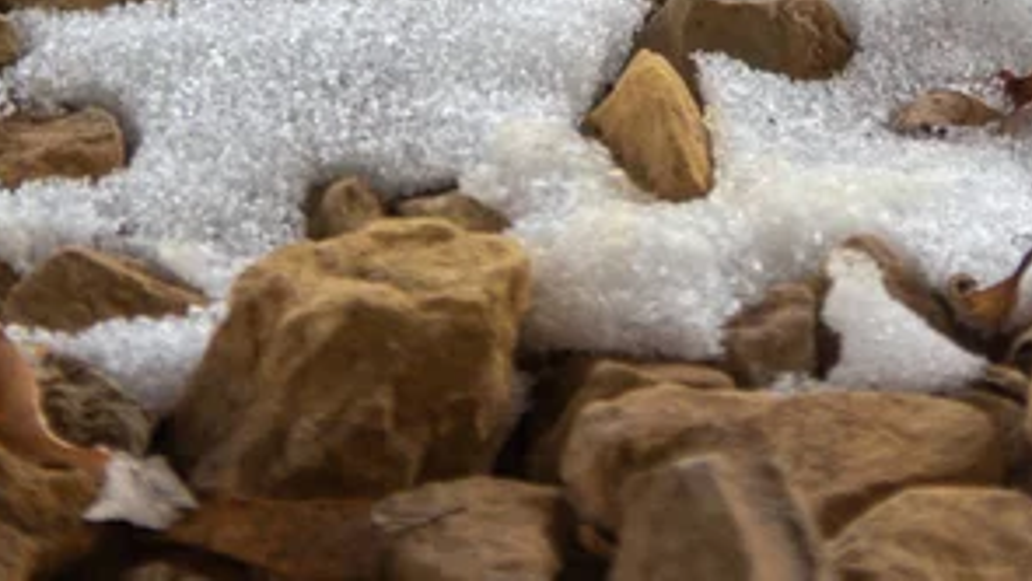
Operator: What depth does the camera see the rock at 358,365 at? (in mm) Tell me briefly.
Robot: Looks like 523 millimetres.
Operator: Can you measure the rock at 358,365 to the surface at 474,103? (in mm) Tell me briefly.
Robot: 79 millimetres or so.
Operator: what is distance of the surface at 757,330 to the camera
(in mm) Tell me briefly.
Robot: 550 millimetres, roughly.
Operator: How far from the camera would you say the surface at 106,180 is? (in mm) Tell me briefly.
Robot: Depth: 579 millimetres.
